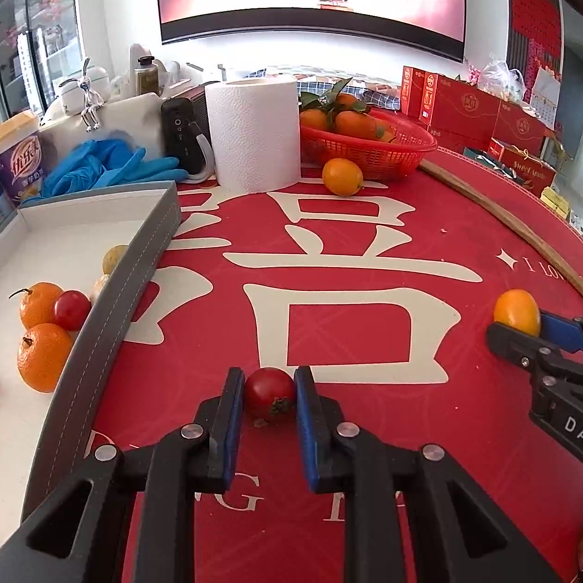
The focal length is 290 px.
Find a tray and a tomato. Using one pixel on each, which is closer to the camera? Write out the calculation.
Tray: at (126, 286), depth ≈ 12.9 cm
Tomato: at (268, 393), depth ≈ 9.9 cm
Depths: 9.9 < 12.9
Answer: tomato
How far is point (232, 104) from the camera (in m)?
0.160
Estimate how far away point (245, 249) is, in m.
0.169
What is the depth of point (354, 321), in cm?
13.4
